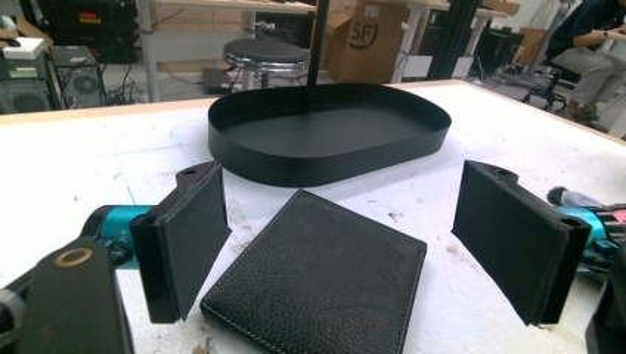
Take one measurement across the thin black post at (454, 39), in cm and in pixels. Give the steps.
True span ~ 10.4 cm
Edges: (441, 35), (465, 43)
Apparent span = sqrt((465 - 441)**2 + (43 - 35)**2) = 25 px
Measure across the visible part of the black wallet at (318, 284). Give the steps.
True span ~ 9.7 cm
Edges: (243, 252), (407, 322)
Apparent span = sqrt((407 - 243)**2 + (322 - 252)**2) = 178 px
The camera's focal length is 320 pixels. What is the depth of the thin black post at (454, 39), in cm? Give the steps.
Depth = focal length * true span / apparent span = 320 * 10.4 / 25 = 133.1 cm
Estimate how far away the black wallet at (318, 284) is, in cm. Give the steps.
Depth = focal length * true span / apparent span = 320 * 9.7 / 178 = 17.4 cm
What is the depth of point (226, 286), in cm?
16.6
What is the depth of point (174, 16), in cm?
171.6
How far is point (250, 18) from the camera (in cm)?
200.1
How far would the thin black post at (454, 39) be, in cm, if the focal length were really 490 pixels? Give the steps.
Depth = focal length * true span / apparent span = 490 * 10.4 / 25 = 203.8 cm
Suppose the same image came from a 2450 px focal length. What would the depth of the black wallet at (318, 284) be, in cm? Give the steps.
Depth = focal length * true span / apparent span = 2450 * 9.7 / 178 = 133.5 cm
